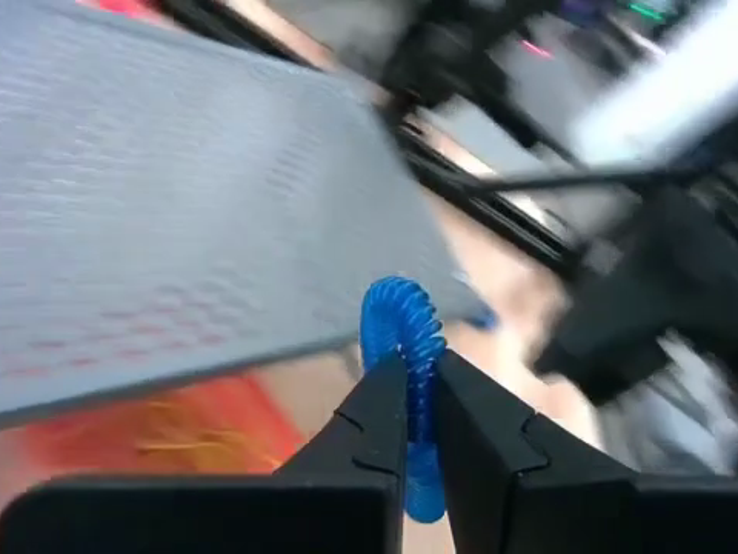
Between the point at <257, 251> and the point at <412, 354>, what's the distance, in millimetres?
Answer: 152 millimetres
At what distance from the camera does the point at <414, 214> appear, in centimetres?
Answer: 34.0 centimetres
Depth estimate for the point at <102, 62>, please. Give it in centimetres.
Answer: 24.2 centimetres
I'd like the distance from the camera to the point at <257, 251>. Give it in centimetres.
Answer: 23.6 centimetres
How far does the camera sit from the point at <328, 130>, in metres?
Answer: 0.332 metres
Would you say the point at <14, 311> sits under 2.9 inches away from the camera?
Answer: No
